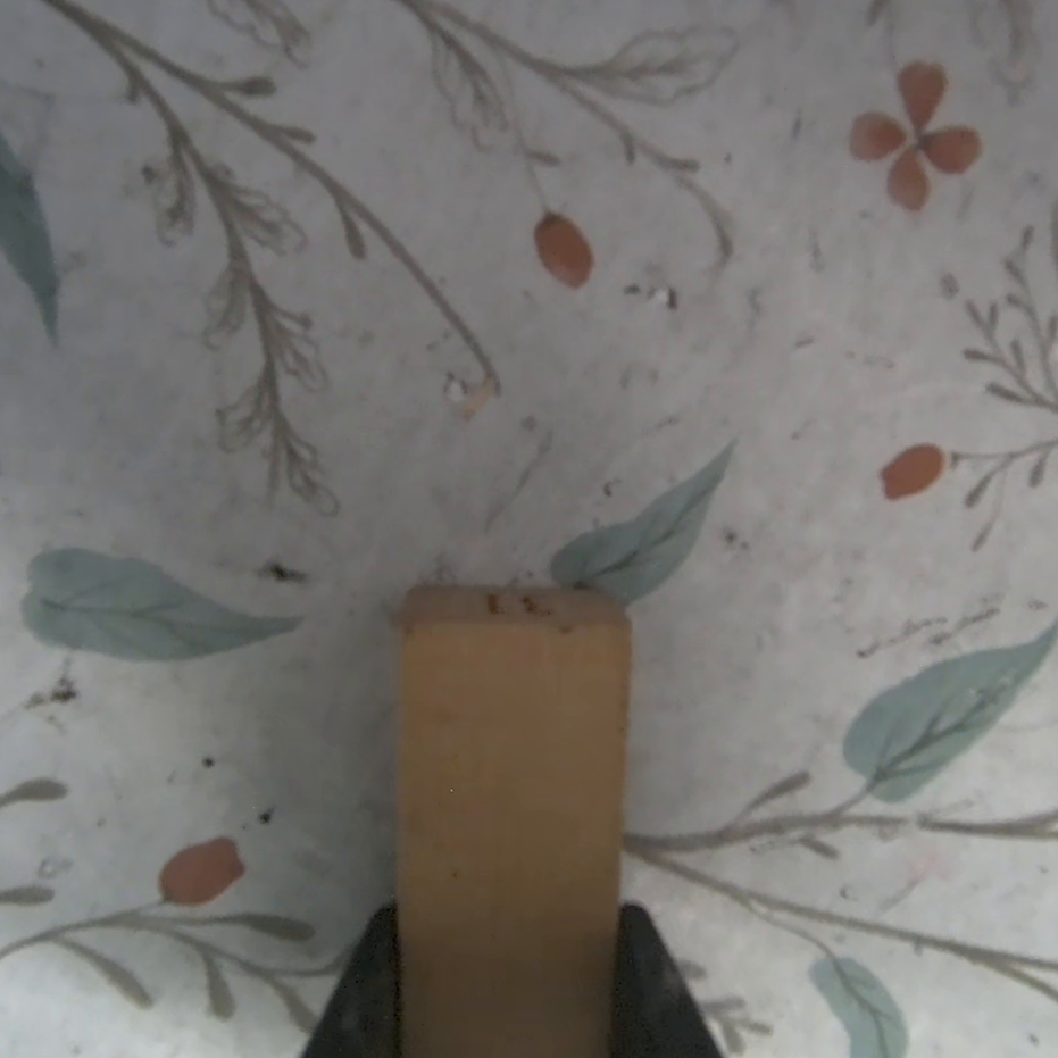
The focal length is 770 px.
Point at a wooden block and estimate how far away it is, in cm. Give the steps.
Position in the image: (517, 701)
Edges: (398, 890), (619, 897)
Size in pixels = sqrt((619 - 398)^2 + (897 - 890)^2) = 221 px
Actual size ≈ 2.5 cm
Distance from the camera = focal length * actual size / size in pixels = 770 * 2.5 / 221 = 8.7 cm
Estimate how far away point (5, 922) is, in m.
0.098
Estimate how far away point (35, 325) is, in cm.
8.7
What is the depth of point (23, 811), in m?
0.096
